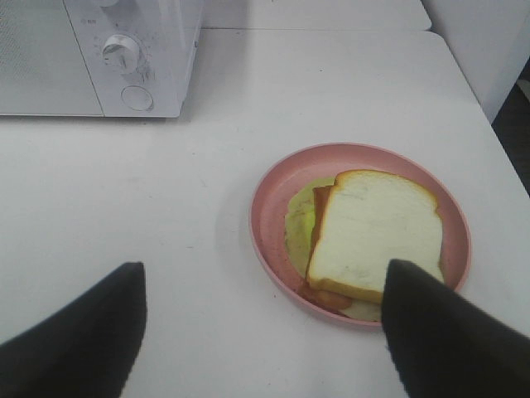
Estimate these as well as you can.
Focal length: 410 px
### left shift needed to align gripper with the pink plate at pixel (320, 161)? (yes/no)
No

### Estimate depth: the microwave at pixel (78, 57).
451 mm

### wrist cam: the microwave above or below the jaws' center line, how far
Up: 38 mm

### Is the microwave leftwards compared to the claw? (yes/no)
Yes

